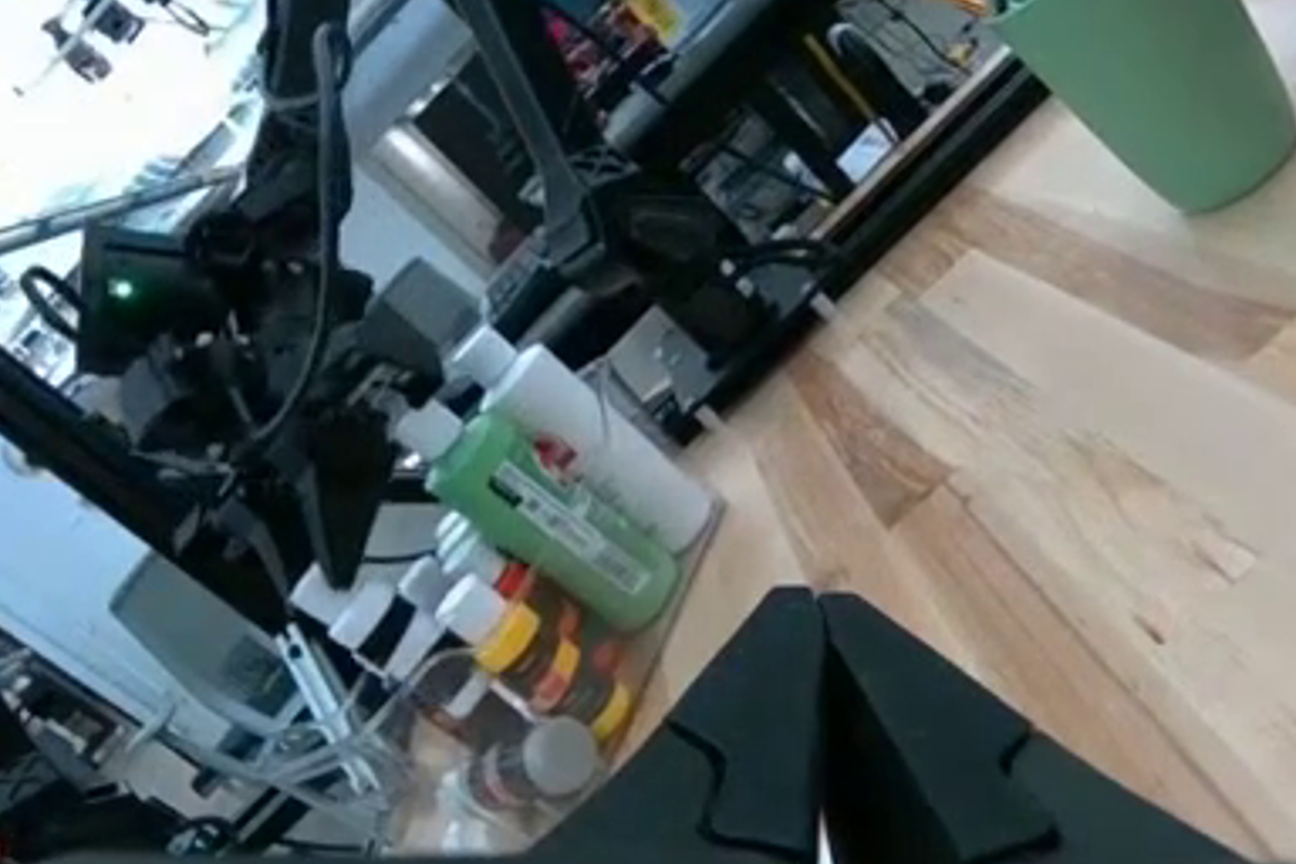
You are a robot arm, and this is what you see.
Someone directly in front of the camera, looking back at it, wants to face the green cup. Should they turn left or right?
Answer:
left
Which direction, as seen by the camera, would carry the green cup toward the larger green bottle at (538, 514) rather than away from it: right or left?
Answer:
left
